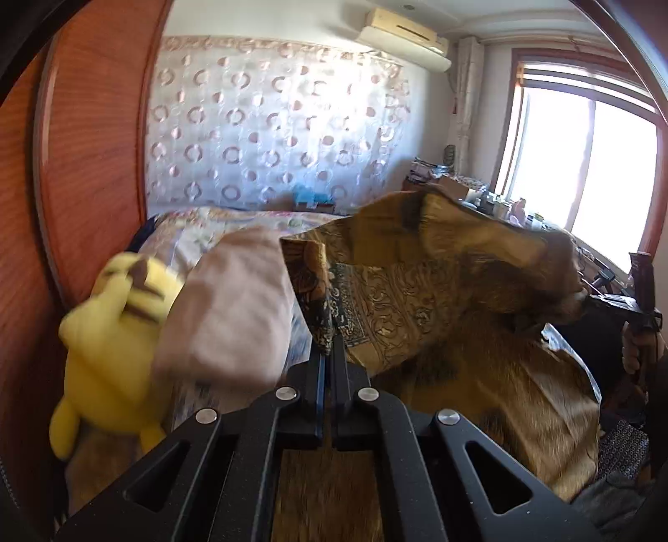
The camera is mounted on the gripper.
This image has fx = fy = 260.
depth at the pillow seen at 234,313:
262 millimeters
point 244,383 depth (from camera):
216 millimeters
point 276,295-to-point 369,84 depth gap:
1370 millimeters
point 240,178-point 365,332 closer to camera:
point 365,332
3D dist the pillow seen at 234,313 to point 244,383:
80 millimeters
